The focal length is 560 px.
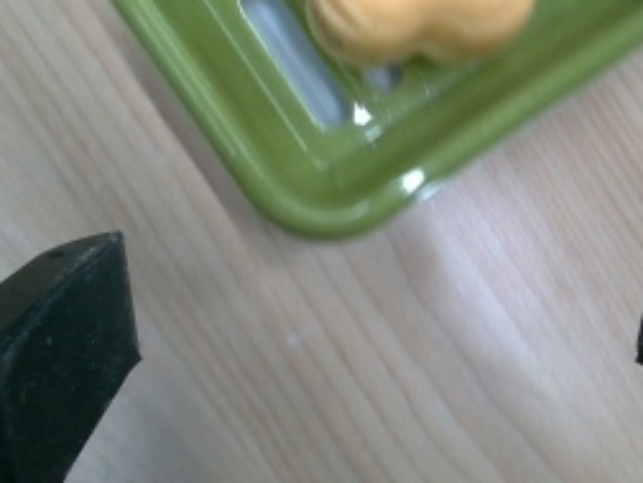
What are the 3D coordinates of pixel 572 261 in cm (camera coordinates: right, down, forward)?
(7.5, 0.6, 16.0)

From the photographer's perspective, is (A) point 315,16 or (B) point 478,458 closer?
(A) point 315,16

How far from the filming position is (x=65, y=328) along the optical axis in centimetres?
7.0

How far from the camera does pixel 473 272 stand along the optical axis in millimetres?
158

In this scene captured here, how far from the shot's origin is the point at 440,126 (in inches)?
5.34

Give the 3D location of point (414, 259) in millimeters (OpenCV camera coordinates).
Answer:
(27, 5, 157)

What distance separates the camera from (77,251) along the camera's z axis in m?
0.08

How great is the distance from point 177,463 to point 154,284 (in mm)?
51

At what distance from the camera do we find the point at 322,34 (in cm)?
12.3

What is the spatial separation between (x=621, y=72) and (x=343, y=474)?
14.2 cm

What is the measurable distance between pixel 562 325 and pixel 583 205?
0.118 feet

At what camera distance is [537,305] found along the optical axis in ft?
0.52

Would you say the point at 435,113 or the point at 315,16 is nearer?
the point at 315,16

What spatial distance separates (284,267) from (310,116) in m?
0.04

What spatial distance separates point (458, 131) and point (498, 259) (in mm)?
53

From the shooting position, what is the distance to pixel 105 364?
8.1 cm

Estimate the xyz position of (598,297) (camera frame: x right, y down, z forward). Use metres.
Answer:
(0.083, 0.017, 0.160)

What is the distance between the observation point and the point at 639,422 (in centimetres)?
15.9

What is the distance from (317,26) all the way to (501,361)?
4.09 inches

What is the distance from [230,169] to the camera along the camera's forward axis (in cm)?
11.9
